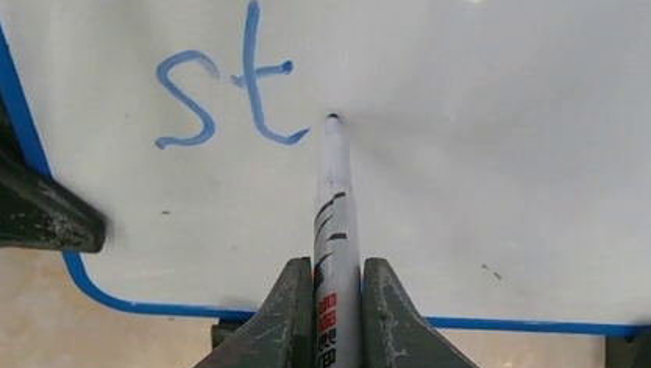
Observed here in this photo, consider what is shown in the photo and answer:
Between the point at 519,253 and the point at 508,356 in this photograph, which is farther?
the point at 508,356

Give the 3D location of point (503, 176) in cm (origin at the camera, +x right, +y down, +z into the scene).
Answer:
(5.3, -0.2, 19.7)

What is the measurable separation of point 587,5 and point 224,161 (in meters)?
0.108

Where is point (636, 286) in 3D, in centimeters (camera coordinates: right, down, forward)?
(10.7, 3.5, 22.6)

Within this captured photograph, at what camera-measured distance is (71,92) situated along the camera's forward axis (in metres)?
0.186

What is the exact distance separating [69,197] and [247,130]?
6.2 cm

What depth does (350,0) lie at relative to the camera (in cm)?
16.2

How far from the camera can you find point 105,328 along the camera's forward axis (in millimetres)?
270

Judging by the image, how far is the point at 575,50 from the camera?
0.168 m

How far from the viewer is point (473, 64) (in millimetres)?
172

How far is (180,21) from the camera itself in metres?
0.169

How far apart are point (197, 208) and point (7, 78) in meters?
0.065

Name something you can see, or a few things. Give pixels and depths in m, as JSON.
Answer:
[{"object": "white marker", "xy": [331, 222], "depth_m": 0.150}]

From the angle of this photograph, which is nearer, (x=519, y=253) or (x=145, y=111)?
(x=145, y=111)

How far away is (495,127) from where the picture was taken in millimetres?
186

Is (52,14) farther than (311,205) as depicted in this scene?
No

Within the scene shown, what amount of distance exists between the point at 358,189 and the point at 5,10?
10.6cm

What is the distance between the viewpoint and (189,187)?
208 mm
